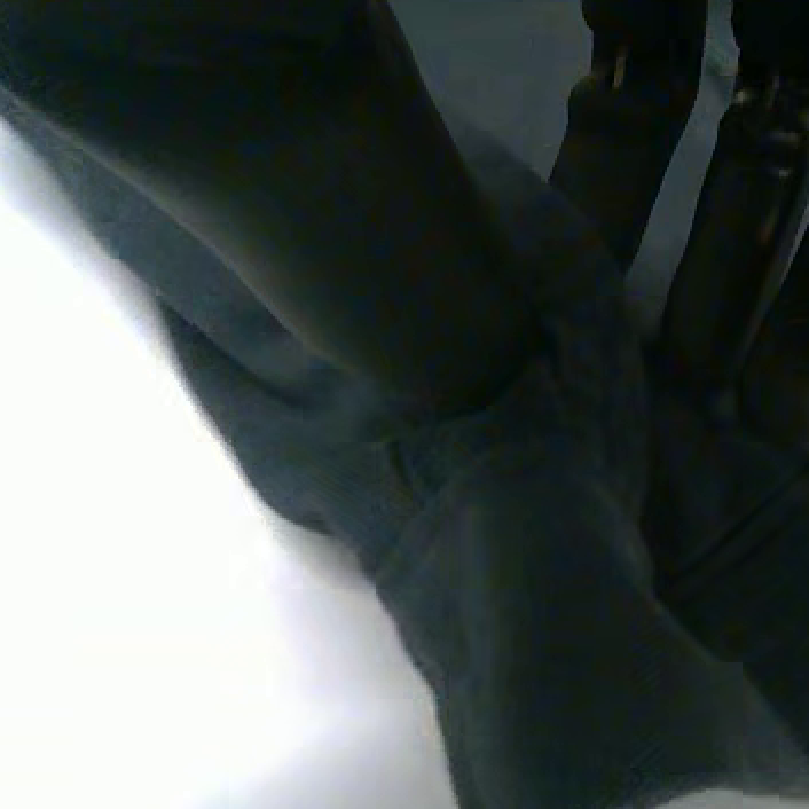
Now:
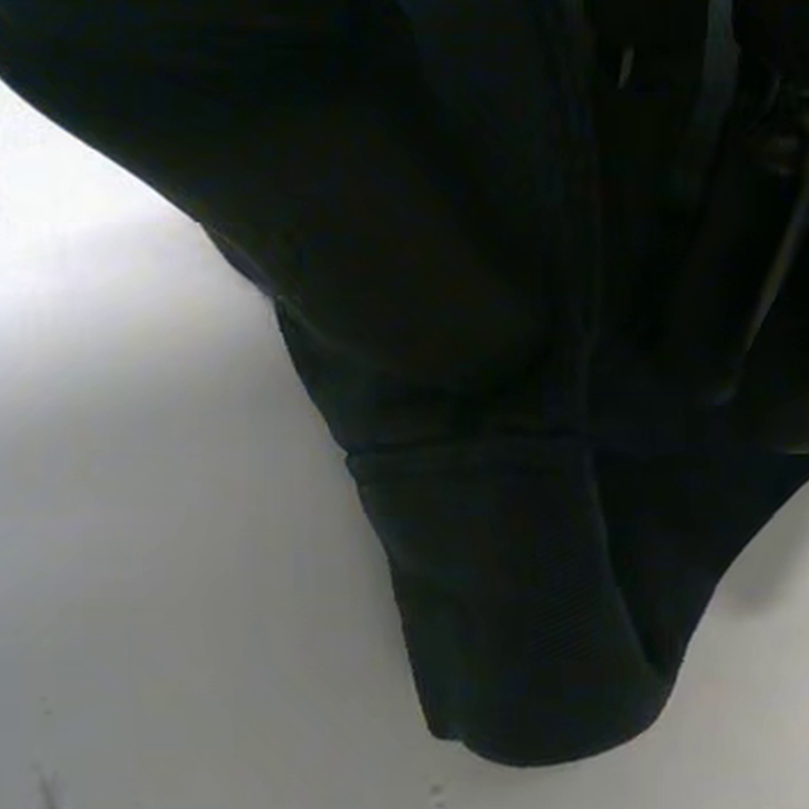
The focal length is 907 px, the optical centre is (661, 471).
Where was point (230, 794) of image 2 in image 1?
out of view
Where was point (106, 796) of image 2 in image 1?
out of view
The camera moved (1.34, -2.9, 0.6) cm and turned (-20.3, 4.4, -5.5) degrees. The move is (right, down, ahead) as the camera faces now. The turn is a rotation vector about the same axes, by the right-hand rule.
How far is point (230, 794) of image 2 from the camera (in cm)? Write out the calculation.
In image 1: out of view, so can't triangulate
Depth ≈ 11.0 cm
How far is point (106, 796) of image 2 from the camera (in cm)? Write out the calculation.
In image 1: out of view, so can't triangulate
Depth ≈ 10.5 cm
